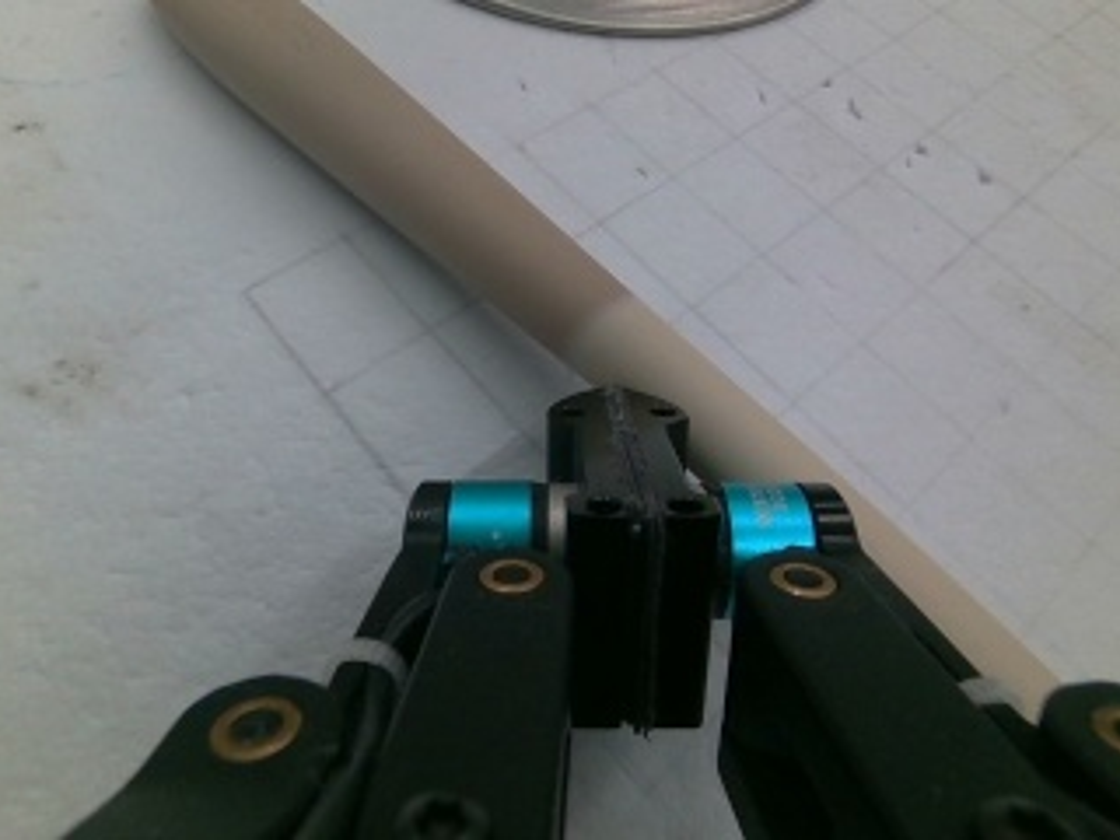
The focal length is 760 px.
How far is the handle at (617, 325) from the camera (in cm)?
10.5
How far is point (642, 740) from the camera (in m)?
0.10
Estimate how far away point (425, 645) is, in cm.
6.1
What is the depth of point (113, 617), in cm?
9.7
